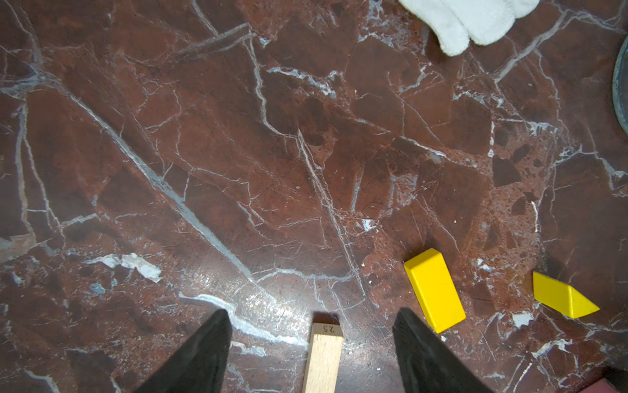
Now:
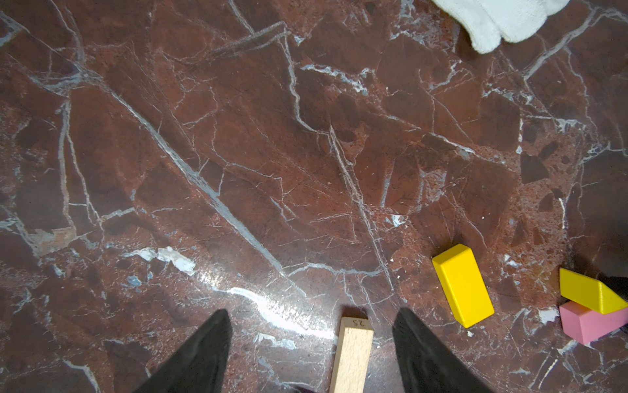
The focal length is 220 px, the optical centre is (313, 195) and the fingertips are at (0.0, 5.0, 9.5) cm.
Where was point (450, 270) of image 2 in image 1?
[421, 275]
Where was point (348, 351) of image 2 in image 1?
[318, 358]
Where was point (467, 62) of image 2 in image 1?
[437, 64]
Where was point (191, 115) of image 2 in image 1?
[154, 119]
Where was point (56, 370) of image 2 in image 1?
[18, 380]
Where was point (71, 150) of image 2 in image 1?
[29, 155]
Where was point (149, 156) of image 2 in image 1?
[111, 161]
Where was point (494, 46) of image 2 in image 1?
[463, 48]
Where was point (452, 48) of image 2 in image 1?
[422, 51]
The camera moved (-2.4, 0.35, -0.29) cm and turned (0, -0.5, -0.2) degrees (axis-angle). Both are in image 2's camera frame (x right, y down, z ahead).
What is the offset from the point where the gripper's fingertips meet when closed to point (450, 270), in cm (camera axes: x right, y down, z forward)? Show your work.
Match in image 1: (421, 275)
Lens distortion: small
With the camera's turn undone = (421, 275) rotated by (0, 0.5, 0.2) degrees = (423, 276)
Parallax in x = 423 - 450 = -27 px
Pixels from centre = 423 - 313 = 110 px
Depth = (focal length · move right - pixels from centre · move ahead) / parallax = (220 · (-2.4) - 110 · (-0.29)) / (-27) = (-528 - (-31.9)) / (-27) = -496.1 / (-27) = 18.4 cm
Right of the camera ≈ 11.5 cm
Down from the camera ≈ 5.9 cm
Offset = (right, down, depth) - fingertips = (11.5, 5.9, 18.4) - (0.0, 5.0, 9.5) = (11.5, 0.9, 8.9) cm
Would the fingertips close on that exact spot? no
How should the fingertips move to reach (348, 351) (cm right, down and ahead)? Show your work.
Match in image 1: (318, 358)
Lens distortion: small
With the camera's turn undone = (318, 358) rotated by (0, 0.5, 0.2) degrees = (319, 358)
Parallax in x = 319 - 348 = -29 px
Pixels from centre = 319 - 313 = 6 px
Depth = (focal length · move right - pixels from centre · move ahead) / parallax = (220 · (-2.4) - 6 · (-0.29)) / (-29) = (-528 - (-1.74)) / (-29) = -526.26 / (-29) = 18.1 cm
Right of the camera ≈ 2.9 cm
Down from the camera ≈ 12.0 cm
Offset = (right, down, depth) - fingertips = (2.9, 12.0, 18.1) - (0.0, 5.0, 9.5) = (2.9, 7.0, 8.6) cm
Would the fingertips close on that exact spot? no
